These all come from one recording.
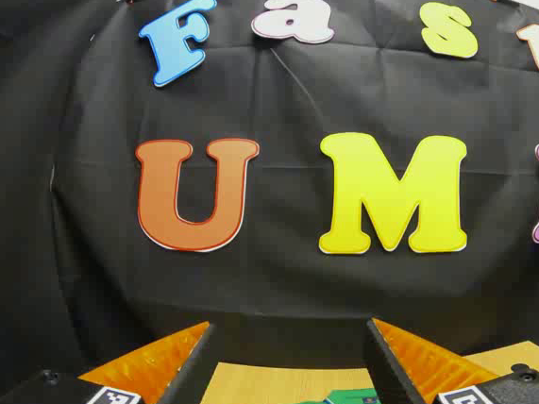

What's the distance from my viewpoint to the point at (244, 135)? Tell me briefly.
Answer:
Close to 26 centimetres.
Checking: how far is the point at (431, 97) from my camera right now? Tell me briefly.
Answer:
Somewhere near 24 centimetres.
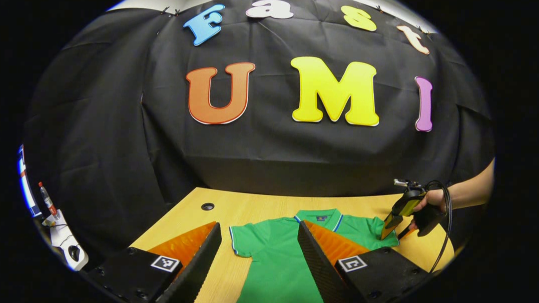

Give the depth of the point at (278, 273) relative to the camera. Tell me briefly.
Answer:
10 centimetres or so.
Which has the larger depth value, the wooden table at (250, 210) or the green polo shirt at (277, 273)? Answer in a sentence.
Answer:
The wooden table is farther.
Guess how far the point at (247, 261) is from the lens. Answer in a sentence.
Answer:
The camera is 12 centimetres from the point at (247, 261).
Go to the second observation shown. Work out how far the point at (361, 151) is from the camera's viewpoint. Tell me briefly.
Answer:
Close to 21 centimetres.
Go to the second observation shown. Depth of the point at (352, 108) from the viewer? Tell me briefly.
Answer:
About 20 centimetres from the camera.
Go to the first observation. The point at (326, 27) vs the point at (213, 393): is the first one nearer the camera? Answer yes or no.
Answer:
no
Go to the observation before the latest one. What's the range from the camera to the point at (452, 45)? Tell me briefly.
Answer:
Looks like 26 centimetres.
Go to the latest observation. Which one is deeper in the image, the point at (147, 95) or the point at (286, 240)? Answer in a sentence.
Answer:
The point at (147, 95) sits farther back.
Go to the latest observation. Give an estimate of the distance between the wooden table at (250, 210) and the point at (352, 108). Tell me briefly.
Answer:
roughly 22 centimetres
